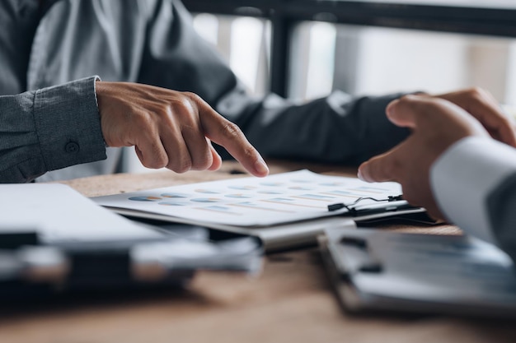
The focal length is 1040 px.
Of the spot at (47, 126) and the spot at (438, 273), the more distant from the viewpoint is the spot at (47, 126).
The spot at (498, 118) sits 986 millimetres from the camera.
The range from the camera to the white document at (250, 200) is 940 millimetres.
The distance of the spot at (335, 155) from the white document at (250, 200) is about 410 millimetres.
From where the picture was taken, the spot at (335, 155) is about 1334 millimetres away.
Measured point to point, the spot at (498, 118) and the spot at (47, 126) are 444 millimetres apart.
